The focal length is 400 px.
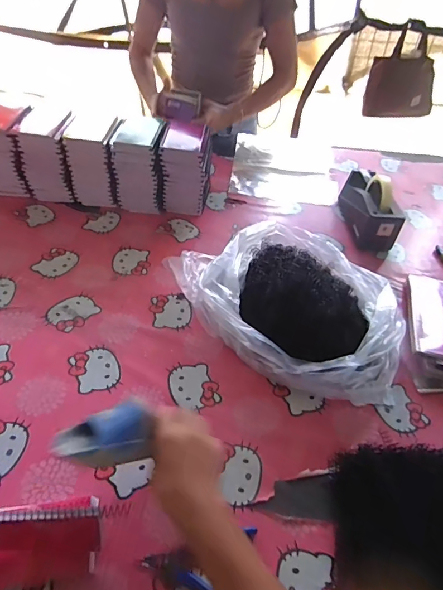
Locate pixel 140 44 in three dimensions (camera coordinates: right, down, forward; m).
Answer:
(-0.249, -0.772, 1.246)

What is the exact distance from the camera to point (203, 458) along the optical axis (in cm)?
42.1

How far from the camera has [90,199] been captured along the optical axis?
0.920m

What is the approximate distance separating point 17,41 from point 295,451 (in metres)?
1.965

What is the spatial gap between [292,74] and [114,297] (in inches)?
35.82

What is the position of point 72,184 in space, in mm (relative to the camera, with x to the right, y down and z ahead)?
(-327, -243, 887)

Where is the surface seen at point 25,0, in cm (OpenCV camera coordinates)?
(-99.8, -150.1, 205.5)

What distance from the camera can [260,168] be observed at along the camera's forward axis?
1.147 m

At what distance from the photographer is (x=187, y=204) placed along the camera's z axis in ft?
2.984

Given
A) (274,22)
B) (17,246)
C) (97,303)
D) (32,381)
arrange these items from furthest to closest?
(274,22), (17,246), (97,303), (32,381)

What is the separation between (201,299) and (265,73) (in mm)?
975

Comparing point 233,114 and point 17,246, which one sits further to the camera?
point 233,114

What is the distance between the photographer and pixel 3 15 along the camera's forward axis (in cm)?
207.0

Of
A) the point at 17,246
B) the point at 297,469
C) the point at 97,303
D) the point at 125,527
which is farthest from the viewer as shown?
the point at 17,246

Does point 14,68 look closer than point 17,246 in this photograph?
No

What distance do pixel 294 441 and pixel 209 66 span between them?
3.821 feet

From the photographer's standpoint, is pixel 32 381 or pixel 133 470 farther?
pixel 32 381

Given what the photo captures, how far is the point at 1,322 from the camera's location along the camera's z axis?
27.09 inches

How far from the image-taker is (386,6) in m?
1.531

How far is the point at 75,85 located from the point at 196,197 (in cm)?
116.3

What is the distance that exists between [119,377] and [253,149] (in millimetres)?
831

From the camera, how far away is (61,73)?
5.512ft

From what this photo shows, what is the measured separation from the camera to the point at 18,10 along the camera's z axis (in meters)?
2.074
